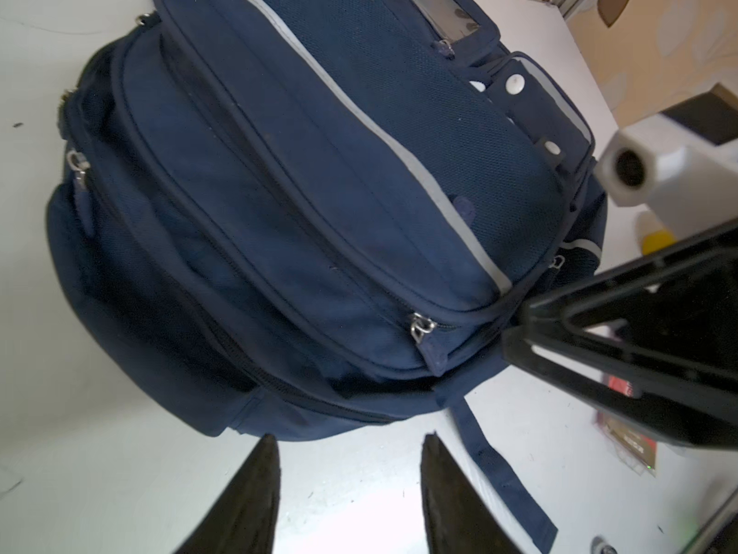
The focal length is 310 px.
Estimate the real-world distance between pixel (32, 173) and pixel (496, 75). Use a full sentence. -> Going straight from pixel (32, 173) to pixel (496, 75) covers 12.8 inches.
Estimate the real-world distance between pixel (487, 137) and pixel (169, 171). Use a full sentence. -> Going straight from pixel (487, 137) to pixel (169, 171) covers 6.7 inches.
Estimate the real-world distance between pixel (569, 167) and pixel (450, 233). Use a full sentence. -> Going straight from pixel (569, 167) to pixel (450, 233) covers 4.9 inches.
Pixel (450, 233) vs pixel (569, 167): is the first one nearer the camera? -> Yes.
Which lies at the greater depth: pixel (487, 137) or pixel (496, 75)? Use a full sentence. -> Comparing pixel (487, 137) with pixel (496, 75), the object at greater depth is pixel (496, 75).
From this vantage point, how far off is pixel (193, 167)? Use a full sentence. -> Along the camera's viewing axis, pixel (193, 167) is 5.4 inches out.
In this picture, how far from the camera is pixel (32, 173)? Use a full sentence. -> The camera is separated from pixel (32, 173) by 7.7 inches.
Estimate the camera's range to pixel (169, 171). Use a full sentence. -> Relative to the camera, pixel (169, 171) sits at a depth of 5.3 inches.
